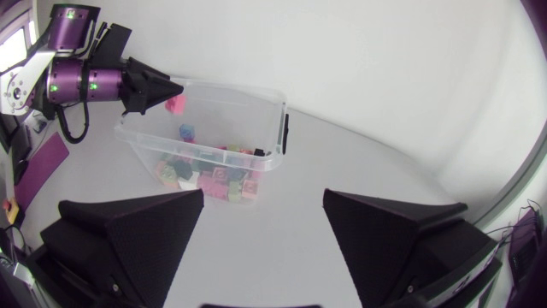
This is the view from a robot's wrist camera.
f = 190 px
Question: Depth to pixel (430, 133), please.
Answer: 18.9 inches from the camera.

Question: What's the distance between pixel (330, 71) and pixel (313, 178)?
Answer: ~12.5 inches

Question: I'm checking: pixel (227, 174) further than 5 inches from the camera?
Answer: yes

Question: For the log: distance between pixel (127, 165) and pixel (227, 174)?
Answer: approx 12.6 inches

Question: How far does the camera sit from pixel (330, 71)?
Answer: 20.7 inches, roughly.

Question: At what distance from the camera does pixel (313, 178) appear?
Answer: That's 17.7 inches.

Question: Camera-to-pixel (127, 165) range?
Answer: I'd say 16.1 inches.

